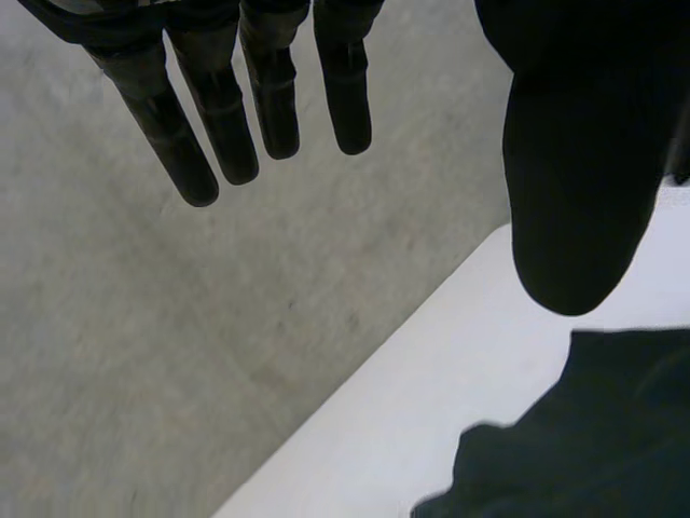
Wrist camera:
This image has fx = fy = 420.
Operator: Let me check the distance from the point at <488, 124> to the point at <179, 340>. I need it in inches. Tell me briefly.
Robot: Estimated: 33.3 inches.
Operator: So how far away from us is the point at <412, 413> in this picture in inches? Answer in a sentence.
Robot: The point at <412, 413> sits about 22.2 inches away.
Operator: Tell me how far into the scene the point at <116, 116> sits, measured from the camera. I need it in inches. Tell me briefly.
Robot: 25.0 inches.
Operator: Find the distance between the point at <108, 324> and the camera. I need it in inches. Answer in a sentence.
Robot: I'd estimate 23.3 inches.
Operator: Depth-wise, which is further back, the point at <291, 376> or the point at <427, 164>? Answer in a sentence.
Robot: That's the point at <427, 164>.
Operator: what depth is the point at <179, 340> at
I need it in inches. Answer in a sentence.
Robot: The camera is 24.8 inches from the point at <179, 340>.
